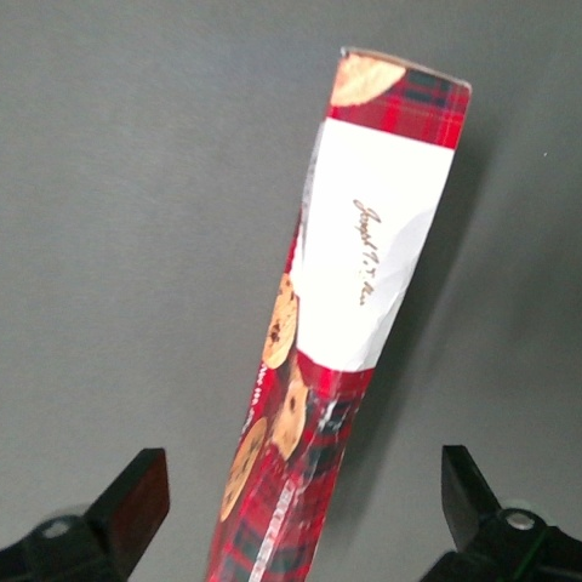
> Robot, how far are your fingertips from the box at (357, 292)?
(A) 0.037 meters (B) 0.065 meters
(B)
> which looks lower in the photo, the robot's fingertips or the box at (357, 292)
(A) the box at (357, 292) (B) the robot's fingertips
(B)
